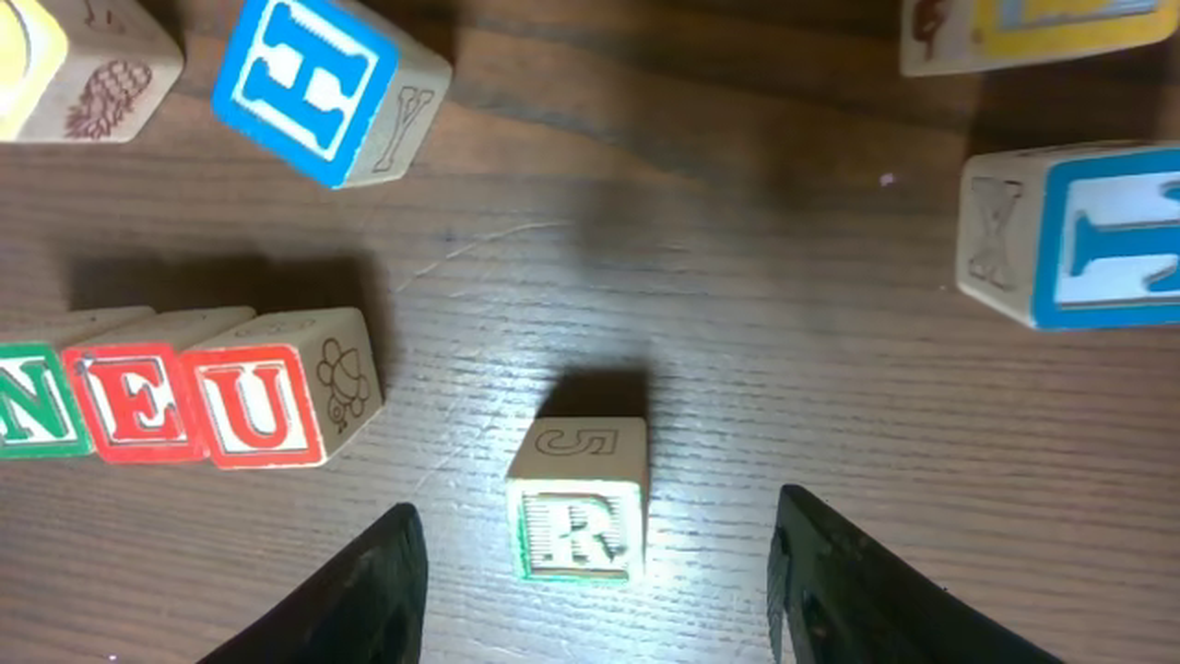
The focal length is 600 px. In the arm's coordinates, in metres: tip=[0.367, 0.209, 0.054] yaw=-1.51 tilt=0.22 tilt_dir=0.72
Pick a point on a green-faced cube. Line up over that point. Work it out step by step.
Green-faced cube: at (579, 463)
Going straight down, the gripper lands at: (618, 405)
Gap right in the picture ~ -0.007 m
Gap up in the picture ~ -0.006 m
Picture right, in the arm's axes = (cos(yaw), sin(yaw)) = (cos(-1.51), sin(-1.51)) = (0.061, -0.998)
Picture up, in the arm's axes = (-sin(yaw), cos(yaw)) = (0.998, 0.061)
Move = gap right * picture right + gap up * picture up = -0.007 * (0.061, -0.998) + (-0.006) * (0.998, 0.061) = (-0.006, 0.007) m
New position = tip + move = (0.367, 0.209) + (-0.006, 0.007) = (0.361, 0.216) m
Length of the move = sqrt((-0.006)**2 + 0.007**2) = 0.009 m
Lined up before the move (within 0.02 m)? 0.009 < 0.02, so yes
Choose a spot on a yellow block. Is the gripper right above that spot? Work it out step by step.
Yellow block: at (1026, 28)
Going straight down, the gripper lands at: (618, 405)
Gap right in the picture ~ 0.066 m
Gap up in the picture ~ 0.081 m
Picture right, in the arm's axes = (cos(yaw), sin(yaw)) = (cos(-1.51), sin(-1.51)) = (0.061, -0.998)
Picture up, in the arm's axes = (-sin(yaw), cos(yaw)) = (0.998, 0.061)
Move = gap right * picture right + gap up * picture up = 0.066 * (0.061, -0.998) + 0.081 * (0.998, 0.061) = (0.085, -0.061) m
New position = tip + move = (0.367, 0.209) + (0.085, -0.061) = (0.452, 0.148) m
Length of the move = sqrt(0.085**2 + (-0.061)**2) = 0.105 m
Lined up (within 0.02 m)? 0.105 >= 0.02, so no
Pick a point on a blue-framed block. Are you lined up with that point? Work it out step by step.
Blue-framed block: at (345, 54)
Going straight down, the gripper lands at: (618, 405)
Gap right in the picture ~ -0.048 m
Gap up in the picture ~ 0.079 m
Picture right, in the arm's axes = (cos(yaw), sin(yaw)) = (cos(-1.51), sin(-1.51)) = (0.061, -0.998)
Picture up, in the arm's axes = (-sin(yaw), cos(yaw)) = (0.998, 0.061)
Move = gap right * picture right + gap up * picture up = -0.048 * (0.061, -0.998) + 0.079 * (0.998, 0.061) = (0.076, 0.053) m
New position = tip + move = (0.367, 0.209) + (0.076, 0.053) = (0.443, 0.262) m
Length of the move = sqrt(0.076**2 + 0.053**2) = 0.093 m
Lined up (within 0.02 m)? 0.093 >= 0.02, so no
